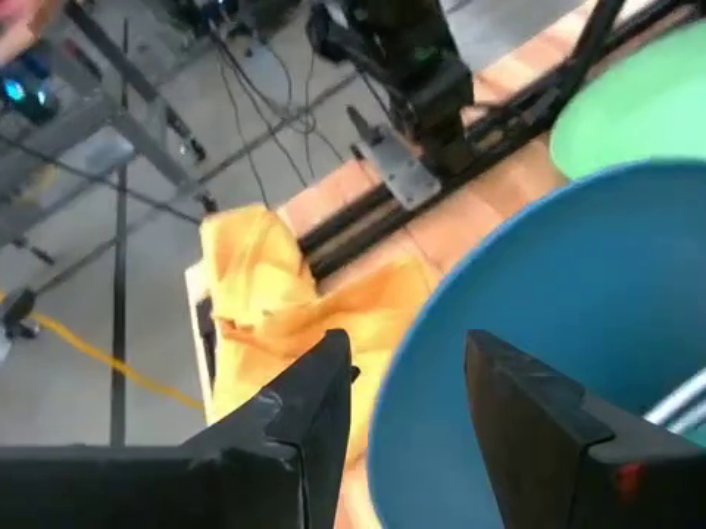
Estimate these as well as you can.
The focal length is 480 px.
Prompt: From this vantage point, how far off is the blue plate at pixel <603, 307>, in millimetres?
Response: 224 millimetres

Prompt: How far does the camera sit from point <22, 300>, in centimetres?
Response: 74.1 centimetres

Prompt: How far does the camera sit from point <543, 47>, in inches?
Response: 25.7 inches

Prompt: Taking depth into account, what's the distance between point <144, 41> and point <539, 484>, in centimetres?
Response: 457.9 centimetres

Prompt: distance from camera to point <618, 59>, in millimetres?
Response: 577 millimetres

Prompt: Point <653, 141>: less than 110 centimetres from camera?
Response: yes

